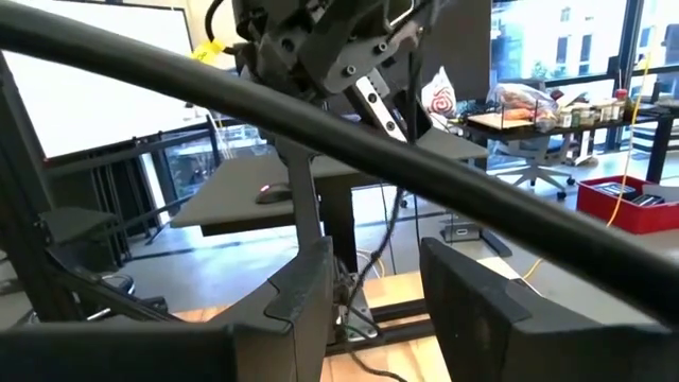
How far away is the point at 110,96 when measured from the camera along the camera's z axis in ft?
7.393

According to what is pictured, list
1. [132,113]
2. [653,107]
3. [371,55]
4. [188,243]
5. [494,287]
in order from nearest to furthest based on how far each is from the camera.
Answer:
[494,287] < [371,55] < [653,107] < [132,113] < [188,243]

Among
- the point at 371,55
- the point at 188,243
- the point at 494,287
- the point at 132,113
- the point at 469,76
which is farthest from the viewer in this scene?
the point at 469,76

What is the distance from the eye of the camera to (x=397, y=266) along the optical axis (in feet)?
7.059

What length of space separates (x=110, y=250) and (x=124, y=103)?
1026 millimetres

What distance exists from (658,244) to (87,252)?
12.081 feet

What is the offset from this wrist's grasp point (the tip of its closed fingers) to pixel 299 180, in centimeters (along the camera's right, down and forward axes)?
(-8.2, -3.5, 41.9)

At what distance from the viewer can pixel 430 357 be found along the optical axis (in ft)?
1.735

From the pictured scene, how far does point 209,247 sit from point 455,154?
223.9 centimetres

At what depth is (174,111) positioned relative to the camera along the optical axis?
2.673 metres

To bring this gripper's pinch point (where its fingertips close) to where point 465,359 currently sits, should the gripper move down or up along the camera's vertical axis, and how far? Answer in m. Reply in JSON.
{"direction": "down", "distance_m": 0.018}

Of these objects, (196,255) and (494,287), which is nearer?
(494,287)

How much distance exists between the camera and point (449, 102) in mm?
2900

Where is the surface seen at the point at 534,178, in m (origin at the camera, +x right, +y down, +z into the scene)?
(1.713, -0.118, 3.102)

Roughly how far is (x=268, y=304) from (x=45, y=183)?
2.576 m

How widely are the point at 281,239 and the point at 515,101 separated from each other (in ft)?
6.128

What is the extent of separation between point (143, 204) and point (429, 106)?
2.449 meters

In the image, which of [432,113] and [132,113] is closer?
[132,113]

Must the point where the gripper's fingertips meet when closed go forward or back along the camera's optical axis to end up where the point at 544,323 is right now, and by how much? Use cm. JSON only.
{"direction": "back", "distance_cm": 5.2}

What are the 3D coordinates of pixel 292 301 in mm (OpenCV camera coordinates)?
(-10, 21, 65)

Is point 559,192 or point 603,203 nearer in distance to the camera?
point 603,203

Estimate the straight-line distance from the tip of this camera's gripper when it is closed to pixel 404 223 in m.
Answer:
2.636

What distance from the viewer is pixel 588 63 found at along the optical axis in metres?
3.470

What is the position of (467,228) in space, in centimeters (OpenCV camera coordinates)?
(85.4, 26.0, 240.8)

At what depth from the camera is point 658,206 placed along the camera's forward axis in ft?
7.148

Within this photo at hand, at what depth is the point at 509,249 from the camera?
2188mm

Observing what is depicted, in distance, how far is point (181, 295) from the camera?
2.055 metres
